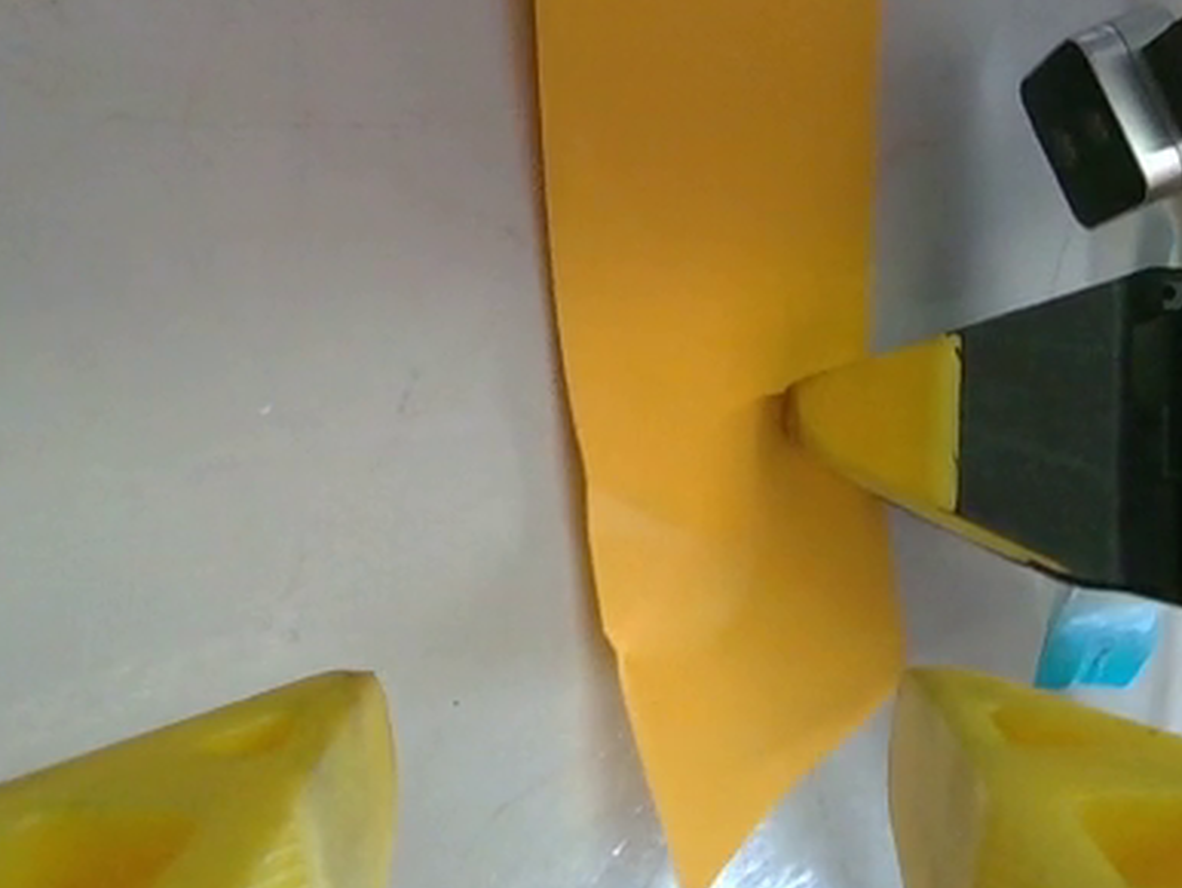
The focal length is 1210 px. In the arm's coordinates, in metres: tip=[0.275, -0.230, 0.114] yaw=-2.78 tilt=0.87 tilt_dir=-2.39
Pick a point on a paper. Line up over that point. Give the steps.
Paper: at (702, 16)
Where the gripper would land: (91, 477)
Gap right in the image: about 0.122 m
Gap up in the image: about 0.064 m
Image right, in the arm's axes = (cos(yaw), sin(yaw)) = (cos(-2.78), sin(-2.78)) = (-0.935, -0.354)
Image up, in the arm's axes = (-sin(yaw), cos(yaw)) = (0.354, -0.935)
Move = gap right * image right + gap up * image up = 0.122 * (-0.935, -0.354) + 0.064 * (0.354, -0.935) = (-0.091, -0.103) m
New position = tip + move = (0.275, -0.230) + (-0.091, -0.103) = (0.184, -0.333) m
Distance to move = sqrt((-0.091)^2 + (-0.103)^2) = 0.137 m
Already lined up (within 0.02 m)? 0.137 >= 0.02, so no
